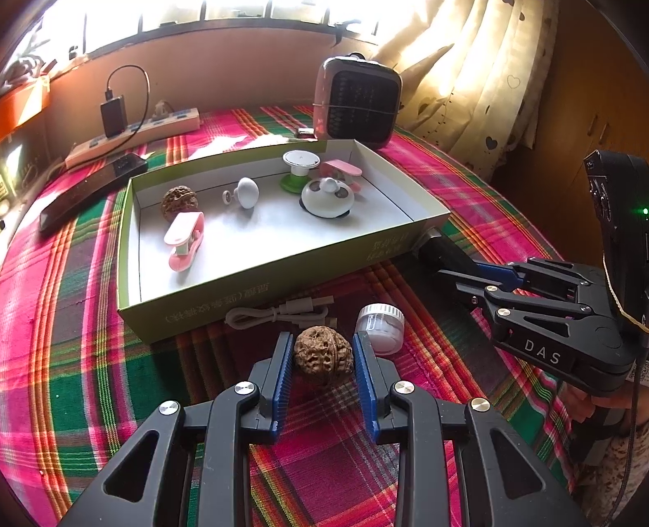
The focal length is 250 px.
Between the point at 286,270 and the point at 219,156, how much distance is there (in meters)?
0.145

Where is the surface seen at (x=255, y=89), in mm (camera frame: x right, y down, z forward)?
(-151, -391, 457)

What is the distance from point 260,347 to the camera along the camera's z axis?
0.132 m

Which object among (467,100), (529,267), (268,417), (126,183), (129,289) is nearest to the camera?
(268,417)

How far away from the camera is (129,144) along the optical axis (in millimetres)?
284

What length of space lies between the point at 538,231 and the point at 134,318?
0.501m

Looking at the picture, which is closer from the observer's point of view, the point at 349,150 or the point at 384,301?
the point at 384,301

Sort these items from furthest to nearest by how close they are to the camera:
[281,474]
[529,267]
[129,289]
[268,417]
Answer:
[529,267], [129,289], [281,474], [268,417]

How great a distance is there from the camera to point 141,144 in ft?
0.974

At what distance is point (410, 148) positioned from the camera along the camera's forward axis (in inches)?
15.98

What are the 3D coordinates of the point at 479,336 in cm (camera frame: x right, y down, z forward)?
(11.6, 5.3, 15.8)

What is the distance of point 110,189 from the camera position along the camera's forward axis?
20.4 centimetres

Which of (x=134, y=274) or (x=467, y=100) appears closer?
(x=134, y=274)

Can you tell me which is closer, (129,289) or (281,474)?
(281,474)

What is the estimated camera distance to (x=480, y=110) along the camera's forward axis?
0.585 meters

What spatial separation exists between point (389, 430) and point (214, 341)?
4.16 inches

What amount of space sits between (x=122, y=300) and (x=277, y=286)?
87mm

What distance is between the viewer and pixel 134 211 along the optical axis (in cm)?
16.5

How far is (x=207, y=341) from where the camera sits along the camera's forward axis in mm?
128

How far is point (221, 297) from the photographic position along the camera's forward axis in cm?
12.2

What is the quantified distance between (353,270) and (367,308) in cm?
4.3

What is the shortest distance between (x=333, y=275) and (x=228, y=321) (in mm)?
73

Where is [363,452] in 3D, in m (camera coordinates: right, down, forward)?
(0.020, 0.094, 0.100)
